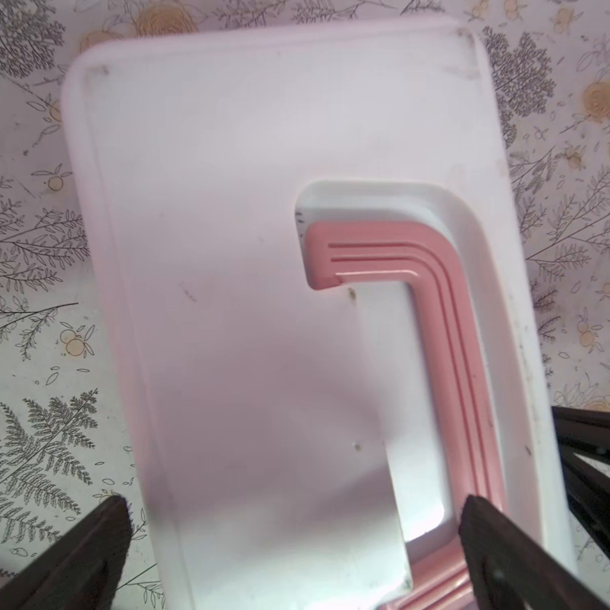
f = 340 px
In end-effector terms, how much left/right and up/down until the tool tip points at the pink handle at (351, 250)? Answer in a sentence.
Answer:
Correction is 0.8 in right and 2.2 in up.
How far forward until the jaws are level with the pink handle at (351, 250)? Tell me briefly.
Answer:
Close to 2.0 in.
